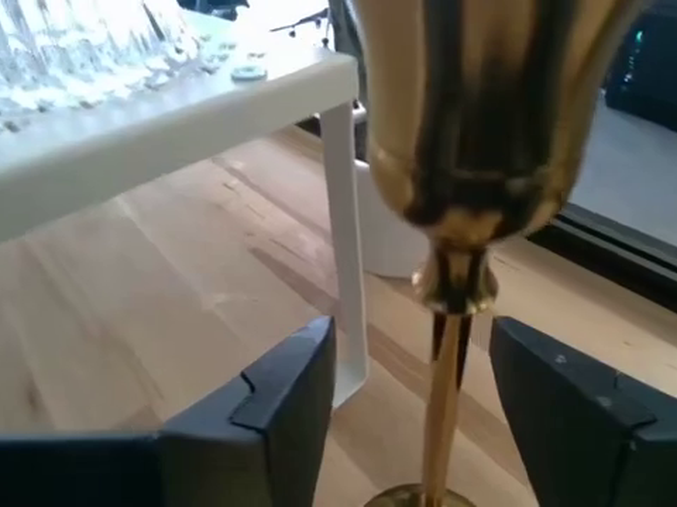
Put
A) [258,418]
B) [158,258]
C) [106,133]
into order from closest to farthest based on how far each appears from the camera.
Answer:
1. [258,418]
2. [106,133]
3. [158,258]

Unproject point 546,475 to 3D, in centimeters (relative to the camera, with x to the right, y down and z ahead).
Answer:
(3.6, 3.9, 7.6)

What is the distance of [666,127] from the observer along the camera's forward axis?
208.9 cm

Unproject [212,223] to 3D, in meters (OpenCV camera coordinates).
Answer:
(-0.092, -0.022, 0.344)

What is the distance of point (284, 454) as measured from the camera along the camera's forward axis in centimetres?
6.5

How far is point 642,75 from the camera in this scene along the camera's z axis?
6.904 ft

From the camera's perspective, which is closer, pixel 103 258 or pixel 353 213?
pixel 353 213

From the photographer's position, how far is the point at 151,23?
0.123 meters

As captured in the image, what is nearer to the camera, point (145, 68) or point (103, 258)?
point (145, 68)

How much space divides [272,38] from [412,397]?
0.162 meters

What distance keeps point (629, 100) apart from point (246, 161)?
2.494 meters

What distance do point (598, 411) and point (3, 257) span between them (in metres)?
0.380

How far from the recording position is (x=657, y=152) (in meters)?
1.931

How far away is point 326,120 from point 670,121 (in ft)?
8.368

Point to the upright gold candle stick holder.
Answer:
(461,169)

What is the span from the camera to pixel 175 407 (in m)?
0.225

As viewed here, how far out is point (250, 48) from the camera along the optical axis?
141mm

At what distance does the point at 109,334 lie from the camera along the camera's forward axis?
0.871 feet
